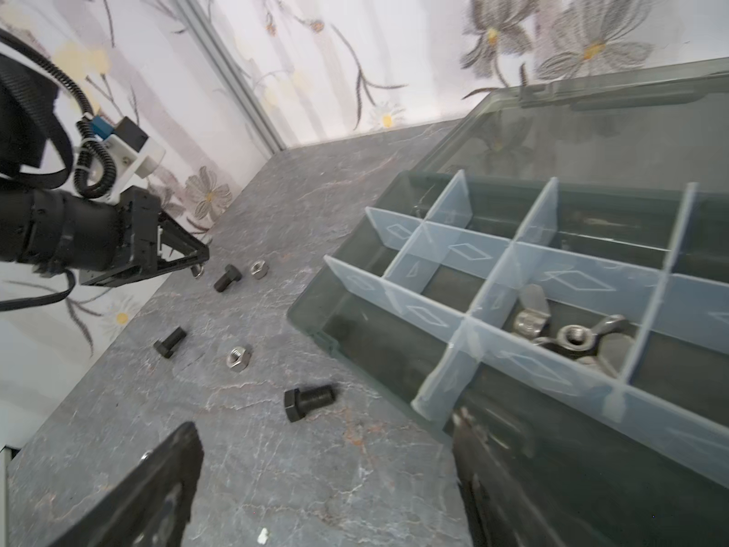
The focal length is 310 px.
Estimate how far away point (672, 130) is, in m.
0.266
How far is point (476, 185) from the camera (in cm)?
28.5
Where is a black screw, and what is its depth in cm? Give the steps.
Position in the image: (300, 401)
Edge pixels: (285, 407), (333, 391)
Size in pixels = √((333 − 285)² + (407 − 391)²) = 51 px
True size ≈ 4.2 cm
Depth = focal length × true size ÷ size in pixels = 310 × 4.2 ÷ 51 = 25.5 cm
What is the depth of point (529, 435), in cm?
18.8
